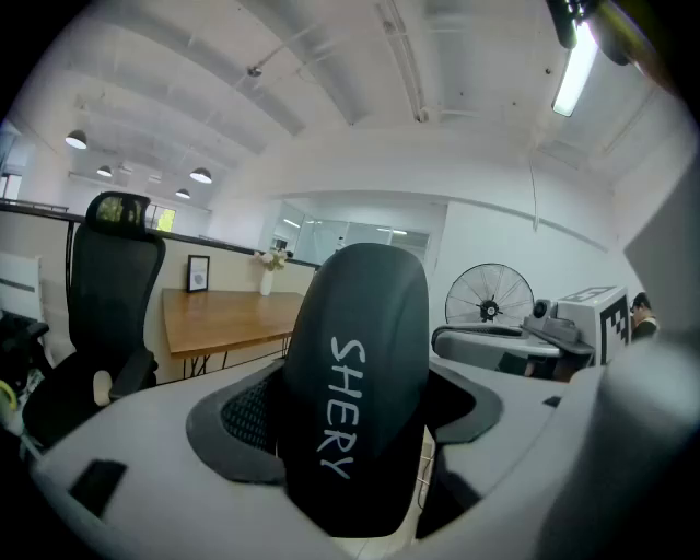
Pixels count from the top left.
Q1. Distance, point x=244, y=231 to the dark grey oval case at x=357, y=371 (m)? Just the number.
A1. 4.55

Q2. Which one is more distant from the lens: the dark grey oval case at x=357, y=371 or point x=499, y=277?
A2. point x=499, y=277

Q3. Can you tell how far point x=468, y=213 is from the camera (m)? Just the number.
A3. 1.57

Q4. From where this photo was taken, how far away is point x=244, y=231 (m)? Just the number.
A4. 3.58

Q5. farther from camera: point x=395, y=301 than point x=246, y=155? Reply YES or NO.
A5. NO

